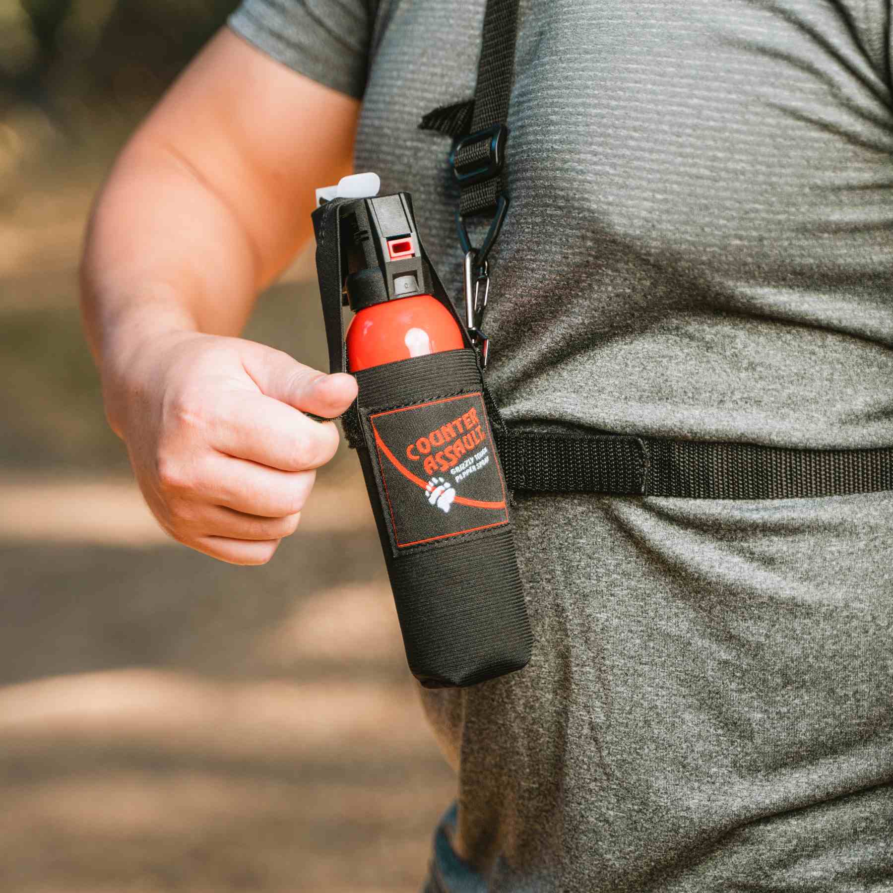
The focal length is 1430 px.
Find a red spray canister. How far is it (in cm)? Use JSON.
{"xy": [424, 444], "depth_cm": 62.5}
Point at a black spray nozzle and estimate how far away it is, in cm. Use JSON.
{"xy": [381, 251], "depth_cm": 63.5}
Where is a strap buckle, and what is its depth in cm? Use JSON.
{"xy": [479, 156], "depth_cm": 66.2}
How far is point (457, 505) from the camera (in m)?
0.630
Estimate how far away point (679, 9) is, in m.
0.635
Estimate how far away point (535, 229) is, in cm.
65.8
